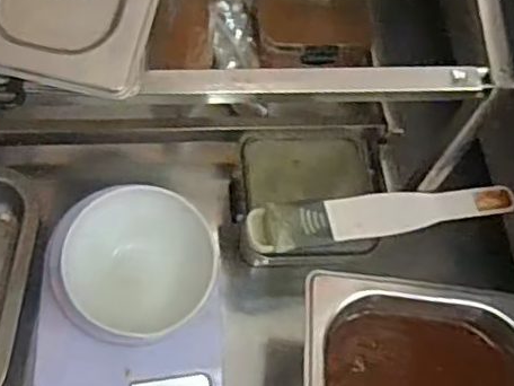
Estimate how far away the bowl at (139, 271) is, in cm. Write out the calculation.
Opposite edges: (59, 262), (218, 262)
Actual size ≈ 12.1 cm
Size in pixels = 218 − 59 = 159 px
Focal length ≈ 690 px
Distance from the camera = focal length × actual size ÷ size in pixels = 690 × 12.1 ÷ 159 = 52.5 cm
